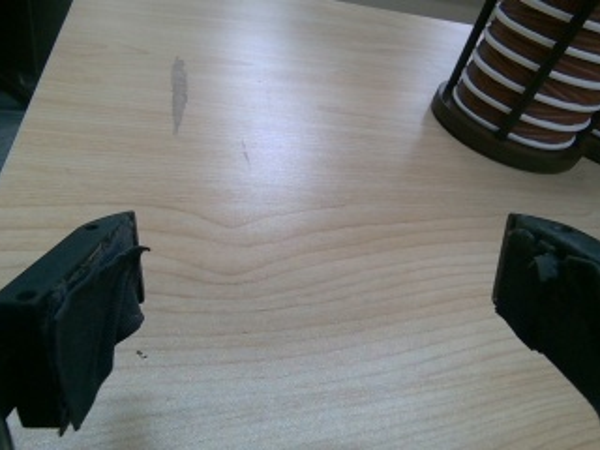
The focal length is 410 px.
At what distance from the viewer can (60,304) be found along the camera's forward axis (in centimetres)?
6.3

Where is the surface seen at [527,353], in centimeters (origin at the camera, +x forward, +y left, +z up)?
(16.1, -8.8, -5.0)

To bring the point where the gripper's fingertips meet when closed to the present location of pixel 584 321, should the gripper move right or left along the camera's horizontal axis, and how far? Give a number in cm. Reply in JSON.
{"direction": "right", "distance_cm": 4.9}

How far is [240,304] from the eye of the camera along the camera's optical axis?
5.72 inches

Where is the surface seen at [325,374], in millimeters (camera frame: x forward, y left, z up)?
(134, -8, -49)

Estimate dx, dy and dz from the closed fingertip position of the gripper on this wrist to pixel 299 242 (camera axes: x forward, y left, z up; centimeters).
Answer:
(6.0, 0.4, 0.0)

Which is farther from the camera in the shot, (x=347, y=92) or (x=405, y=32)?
(x=405, y=32)

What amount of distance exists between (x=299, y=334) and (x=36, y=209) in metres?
0.112

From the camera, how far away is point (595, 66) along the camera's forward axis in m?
0.231

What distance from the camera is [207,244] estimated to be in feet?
0.528

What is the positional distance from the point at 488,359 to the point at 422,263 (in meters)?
0.047

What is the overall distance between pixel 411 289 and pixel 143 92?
18.0 centimetres

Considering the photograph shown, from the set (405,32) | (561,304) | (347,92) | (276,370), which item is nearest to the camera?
(561,304)

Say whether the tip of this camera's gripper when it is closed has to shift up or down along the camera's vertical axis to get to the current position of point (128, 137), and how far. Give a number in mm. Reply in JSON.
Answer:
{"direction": "up", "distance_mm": 51}

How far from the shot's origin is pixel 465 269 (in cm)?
18.8

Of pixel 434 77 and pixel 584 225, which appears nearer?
pixel 584 225

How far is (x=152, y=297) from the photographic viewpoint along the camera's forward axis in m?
0.138

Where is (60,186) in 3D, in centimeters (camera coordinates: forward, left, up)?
(16.4, 10.0, 1.6)

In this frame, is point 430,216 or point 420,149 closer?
point 430,216

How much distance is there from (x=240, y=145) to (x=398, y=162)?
0.093m

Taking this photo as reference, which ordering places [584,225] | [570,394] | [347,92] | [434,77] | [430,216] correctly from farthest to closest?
[434,77]
[347,92]
[584,225]
[430,216]
[570,394]

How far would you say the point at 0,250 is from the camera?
0.136 m

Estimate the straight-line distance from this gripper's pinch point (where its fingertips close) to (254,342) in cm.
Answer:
4.3

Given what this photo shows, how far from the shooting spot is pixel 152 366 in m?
0.122

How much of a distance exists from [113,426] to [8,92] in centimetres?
142.0

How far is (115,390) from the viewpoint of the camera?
0.114 metres

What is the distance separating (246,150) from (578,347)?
168mm
